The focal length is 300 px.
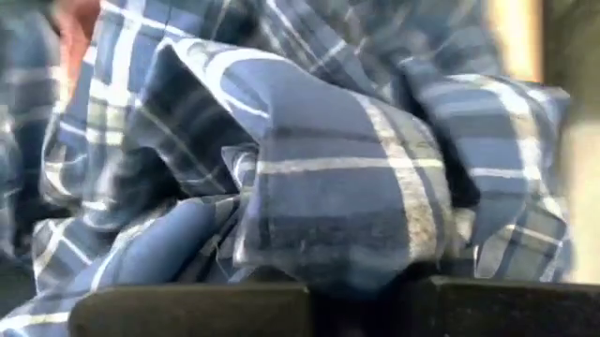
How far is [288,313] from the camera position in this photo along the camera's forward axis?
0.035m

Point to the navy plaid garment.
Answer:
[347,253]

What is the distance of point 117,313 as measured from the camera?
0.113 feet

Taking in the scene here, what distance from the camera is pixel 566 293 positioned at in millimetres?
35

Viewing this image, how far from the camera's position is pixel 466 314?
35 mm

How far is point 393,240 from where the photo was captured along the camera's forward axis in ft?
0.218

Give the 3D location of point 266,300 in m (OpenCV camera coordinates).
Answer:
(-0.004, 0.015, 0.034)

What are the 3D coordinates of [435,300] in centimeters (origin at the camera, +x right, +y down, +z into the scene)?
(1.7, 1.7, 3.9)

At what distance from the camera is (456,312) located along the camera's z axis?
0.117ft

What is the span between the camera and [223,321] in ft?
0.115

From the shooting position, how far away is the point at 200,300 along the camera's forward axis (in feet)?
0.112
